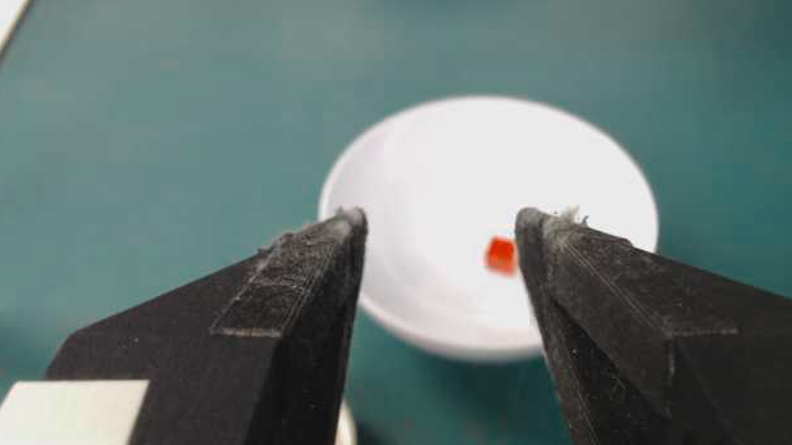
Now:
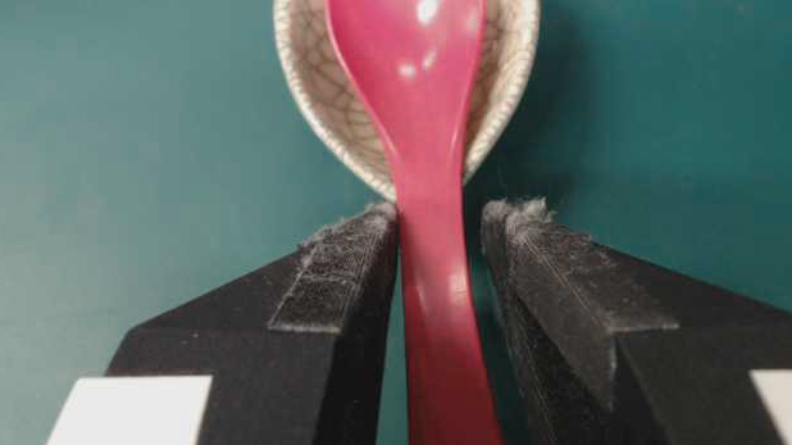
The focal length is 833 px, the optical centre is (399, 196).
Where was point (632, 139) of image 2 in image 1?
out of view
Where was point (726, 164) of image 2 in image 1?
out of view
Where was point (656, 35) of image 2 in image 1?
out of view
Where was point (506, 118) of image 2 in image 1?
out of view
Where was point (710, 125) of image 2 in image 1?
out of view
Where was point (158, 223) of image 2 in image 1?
out of view
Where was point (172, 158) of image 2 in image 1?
out of view
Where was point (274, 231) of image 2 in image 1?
out of view
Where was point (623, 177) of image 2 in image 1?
out of view
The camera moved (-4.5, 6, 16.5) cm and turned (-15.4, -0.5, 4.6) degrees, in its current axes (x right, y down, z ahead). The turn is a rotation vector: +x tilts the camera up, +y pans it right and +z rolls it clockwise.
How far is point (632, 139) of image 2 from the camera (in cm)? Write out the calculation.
In image 1: out of view, so can't triangulate
Estimated depth ~ 20.8 cm
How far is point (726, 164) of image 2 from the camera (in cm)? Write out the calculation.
In image 1: out of view, so can't triangulate
Estimated depth ~ 20.3 cm
